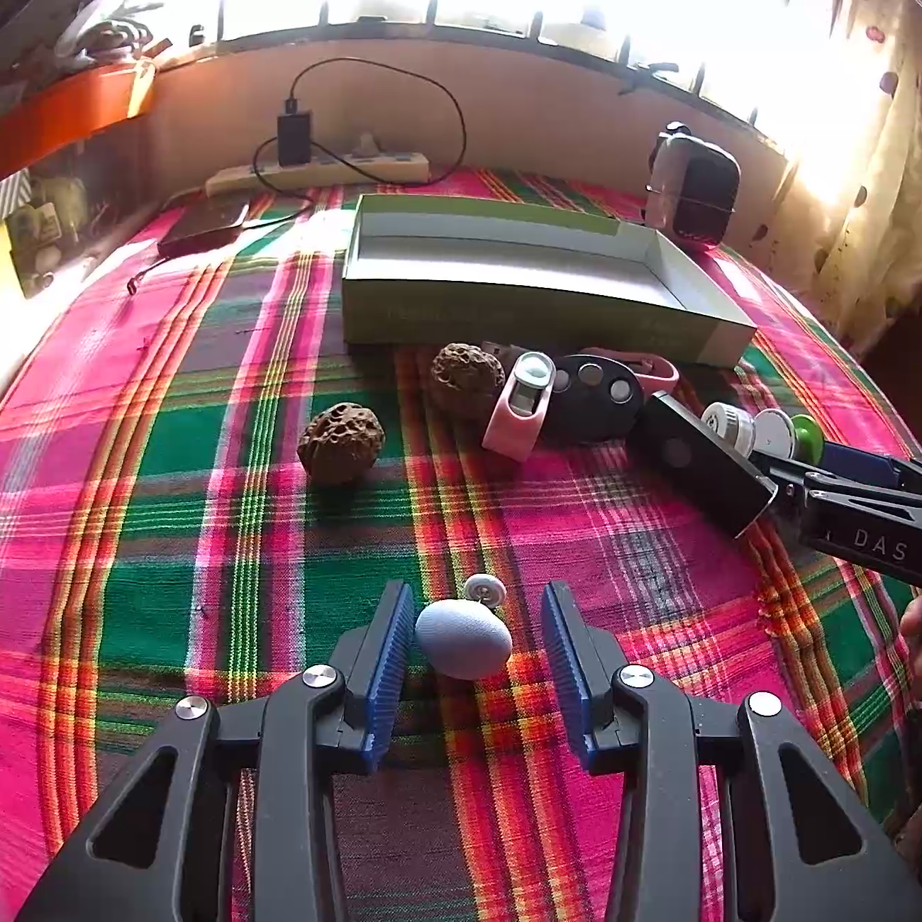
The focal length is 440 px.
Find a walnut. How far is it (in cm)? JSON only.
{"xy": [339, 446], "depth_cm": 13.5}
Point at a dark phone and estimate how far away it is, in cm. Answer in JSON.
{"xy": [213, 222], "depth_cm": 26.9}
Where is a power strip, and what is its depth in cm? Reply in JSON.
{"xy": [394, 167], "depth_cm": 38.5}
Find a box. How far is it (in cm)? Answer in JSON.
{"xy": [595, 276], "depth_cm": 28.7}
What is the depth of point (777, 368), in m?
0.266
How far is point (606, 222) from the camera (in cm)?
29.3
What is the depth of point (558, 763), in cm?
10.2
